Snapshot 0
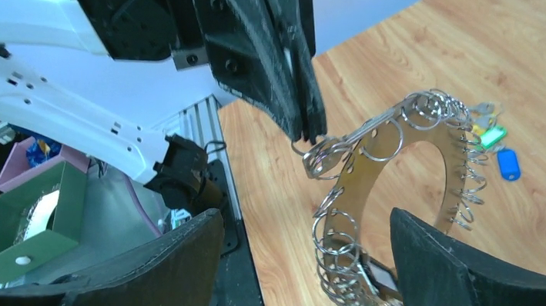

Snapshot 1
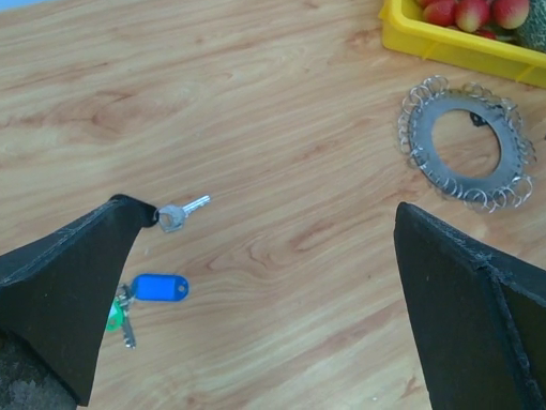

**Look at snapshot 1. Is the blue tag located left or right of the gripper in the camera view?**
left

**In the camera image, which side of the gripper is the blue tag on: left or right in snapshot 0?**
right

